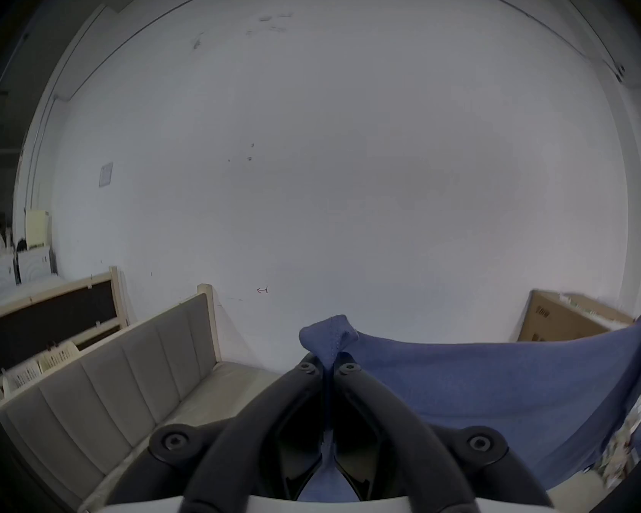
Does point (353,172) or point (249,250) sit farther from the camera? Answer: point (249,250)
Estimate the real-world distance between point (353,172) and point (158,364). A rough figure will do. Write numbers in words. Answer: ninety-nine centimetres
Range to point (183,228)? A rough figure will do. Write numbers in words. Answer: eighty-nine centimetres
What's the as-the-crow-flies distance from point (263,205) to point (277,256)? A rough figure will do. Write numbers in words. Answer: twenty centimetres
Estimate how far from the lens point (465,129) is. A rough figure will do. Write numbers in words. Answer: sixty-two centimetres
Is the separation between point (277,256) and the camera under 50 centimetres? Answer: nope
Give me the depth of point (158,364). A rough figure will do. Write numbers in words. Answer: fifty-seven centimetres
distance camera point (263,205)
A rough figure will do. Write numbers in words. Answer: eighty centimetres
